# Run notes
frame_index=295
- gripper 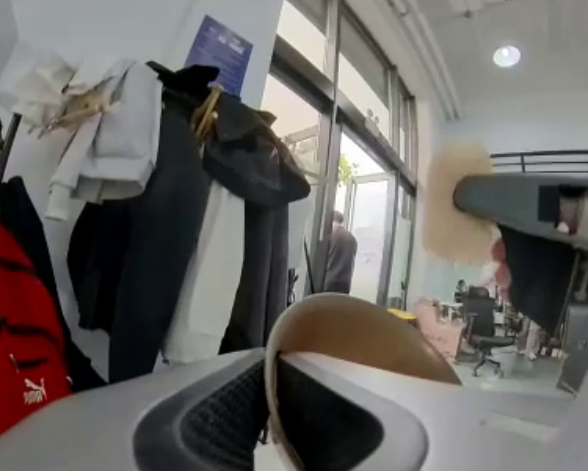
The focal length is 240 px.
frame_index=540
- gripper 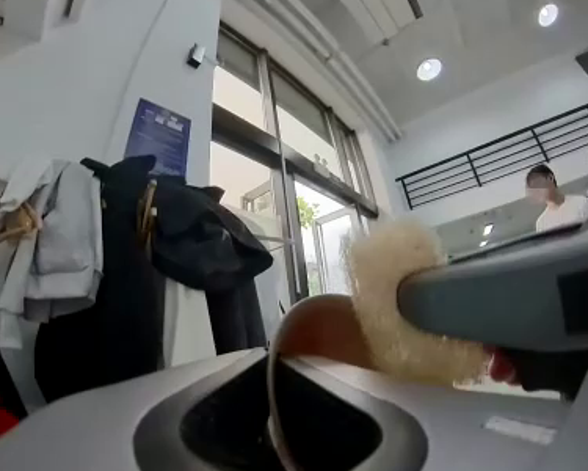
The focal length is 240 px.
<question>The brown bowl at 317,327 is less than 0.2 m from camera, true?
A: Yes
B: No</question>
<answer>A</answer>
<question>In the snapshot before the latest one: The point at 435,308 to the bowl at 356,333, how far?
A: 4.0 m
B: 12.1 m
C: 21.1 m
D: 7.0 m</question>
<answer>A</answer>
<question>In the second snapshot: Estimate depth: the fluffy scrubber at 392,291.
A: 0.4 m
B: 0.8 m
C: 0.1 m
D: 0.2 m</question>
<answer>C</answer>
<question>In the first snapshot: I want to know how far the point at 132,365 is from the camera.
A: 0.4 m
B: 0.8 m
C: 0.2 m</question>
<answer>A</answer>
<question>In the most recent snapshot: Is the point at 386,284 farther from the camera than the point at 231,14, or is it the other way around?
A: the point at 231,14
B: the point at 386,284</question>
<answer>A</answer>
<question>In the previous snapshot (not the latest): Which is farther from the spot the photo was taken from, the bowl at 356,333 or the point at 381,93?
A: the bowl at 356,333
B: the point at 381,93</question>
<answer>B</answer>
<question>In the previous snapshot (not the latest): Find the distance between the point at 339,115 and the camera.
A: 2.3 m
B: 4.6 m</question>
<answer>A</answer>
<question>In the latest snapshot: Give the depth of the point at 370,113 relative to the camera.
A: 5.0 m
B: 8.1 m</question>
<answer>A</answer>
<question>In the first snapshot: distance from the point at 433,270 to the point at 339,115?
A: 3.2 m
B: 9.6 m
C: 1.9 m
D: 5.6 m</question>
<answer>A</answer>
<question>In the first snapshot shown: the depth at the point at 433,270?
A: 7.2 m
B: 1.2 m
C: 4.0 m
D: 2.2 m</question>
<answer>C</answer>
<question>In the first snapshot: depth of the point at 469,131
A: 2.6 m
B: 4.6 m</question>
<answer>B</answer>
